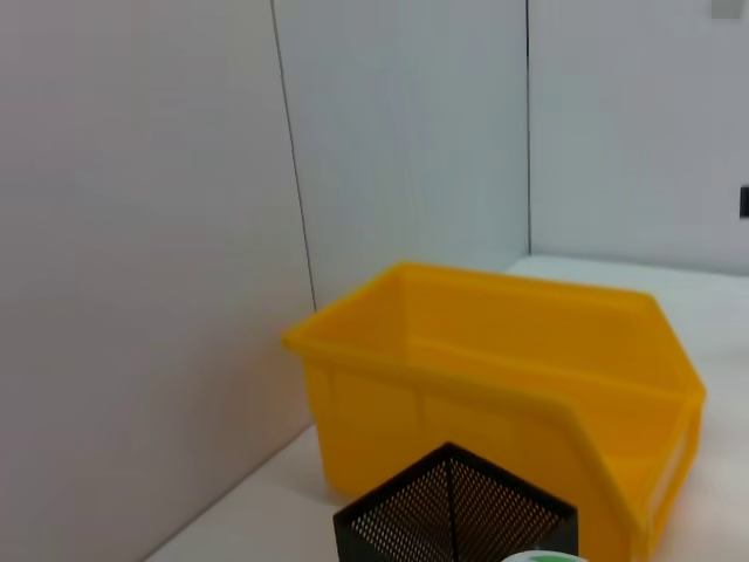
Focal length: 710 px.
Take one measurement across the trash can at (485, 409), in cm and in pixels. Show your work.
Real span: about 24.3 cm
Edges: (305, 387), (699, 437)
Span in pixels = sqrt((699 - 305)^2 + (437 - 387)^2) = 397 px
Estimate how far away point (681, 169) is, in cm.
75.8
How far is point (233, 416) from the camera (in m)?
0.496
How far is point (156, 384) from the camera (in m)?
0.436
